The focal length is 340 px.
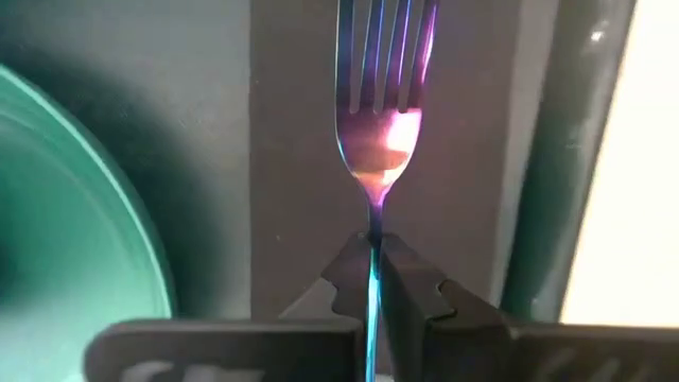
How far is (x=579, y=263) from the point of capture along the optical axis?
0.170 metres

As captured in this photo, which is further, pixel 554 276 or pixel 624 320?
pixel 624 320

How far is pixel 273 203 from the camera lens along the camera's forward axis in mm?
166

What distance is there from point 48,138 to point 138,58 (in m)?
0.054

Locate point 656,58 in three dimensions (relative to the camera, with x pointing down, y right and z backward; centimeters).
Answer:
(-5.8, 13.9, -15.0)

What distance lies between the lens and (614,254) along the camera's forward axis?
0.551 ft

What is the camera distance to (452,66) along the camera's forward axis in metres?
0.145

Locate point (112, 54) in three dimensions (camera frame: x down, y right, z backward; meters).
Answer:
(-0.065, -0.107, -0.162)

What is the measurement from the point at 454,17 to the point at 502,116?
0.046 metres

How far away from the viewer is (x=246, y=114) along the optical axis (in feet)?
0.529

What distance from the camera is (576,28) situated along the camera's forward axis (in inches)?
5.27

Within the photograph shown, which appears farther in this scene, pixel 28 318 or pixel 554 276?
pixel 28 318

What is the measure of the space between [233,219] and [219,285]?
37 millimetres

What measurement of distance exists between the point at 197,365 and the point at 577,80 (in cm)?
16.3

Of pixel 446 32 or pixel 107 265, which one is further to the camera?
pixel 107 265

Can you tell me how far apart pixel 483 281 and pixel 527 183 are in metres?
0.050

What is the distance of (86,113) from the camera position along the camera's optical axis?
0.167 metres

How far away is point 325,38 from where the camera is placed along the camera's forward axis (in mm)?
147

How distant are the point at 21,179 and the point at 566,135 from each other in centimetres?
24.9

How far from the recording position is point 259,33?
150 mm

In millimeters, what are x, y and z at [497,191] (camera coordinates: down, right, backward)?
(0, 71, -153)
